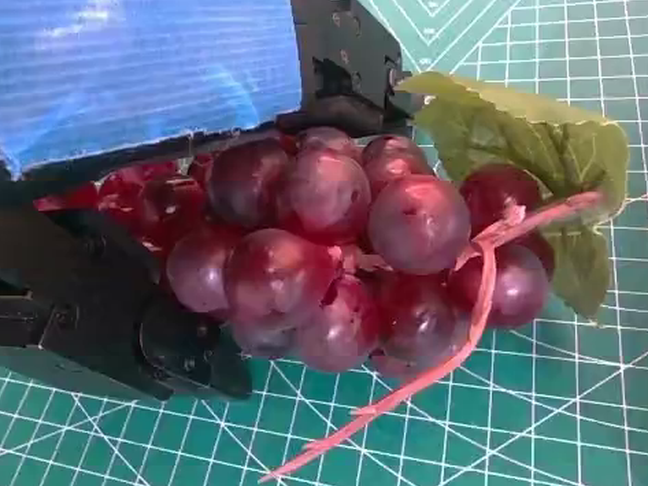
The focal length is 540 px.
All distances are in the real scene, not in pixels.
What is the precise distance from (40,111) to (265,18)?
31mm

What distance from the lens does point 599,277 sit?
0.109m

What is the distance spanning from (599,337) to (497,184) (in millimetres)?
53

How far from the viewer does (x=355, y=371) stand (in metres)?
0.139

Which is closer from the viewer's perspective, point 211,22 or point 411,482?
point 211,22

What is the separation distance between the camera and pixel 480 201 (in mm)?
104

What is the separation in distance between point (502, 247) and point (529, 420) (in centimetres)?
4.7

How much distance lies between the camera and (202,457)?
0.136 m

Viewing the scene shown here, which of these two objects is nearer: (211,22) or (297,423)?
(211,22)

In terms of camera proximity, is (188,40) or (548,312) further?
(548,312)

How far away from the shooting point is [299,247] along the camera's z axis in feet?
0.295

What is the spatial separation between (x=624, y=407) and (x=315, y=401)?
0.230ft

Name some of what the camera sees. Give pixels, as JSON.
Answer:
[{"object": "green leaf", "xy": [525, 149]}]

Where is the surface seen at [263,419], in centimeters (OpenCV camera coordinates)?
(-1.5, 4.5, 13.8)

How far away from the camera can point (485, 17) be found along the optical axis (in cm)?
20.4

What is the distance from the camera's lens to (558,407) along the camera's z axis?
12.4 centimetres

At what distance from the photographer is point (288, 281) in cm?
8.8

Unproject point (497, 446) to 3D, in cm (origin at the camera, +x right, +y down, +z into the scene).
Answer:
(3.9, 4.5, 12.2)
